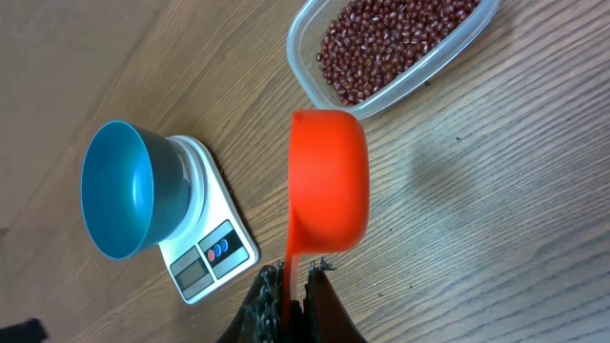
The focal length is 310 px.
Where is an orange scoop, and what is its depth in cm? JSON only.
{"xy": [329, 152], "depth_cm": 9.3}
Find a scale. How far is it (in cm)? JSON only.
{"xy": [208, 249], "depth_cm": 39.9}
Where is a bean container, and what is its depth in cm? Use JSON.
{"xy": [458, 39], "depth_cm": 20.4}
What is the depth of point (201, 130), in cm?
44.1
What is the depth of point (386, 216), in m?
0.299
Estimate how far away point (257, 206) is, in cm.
38.3
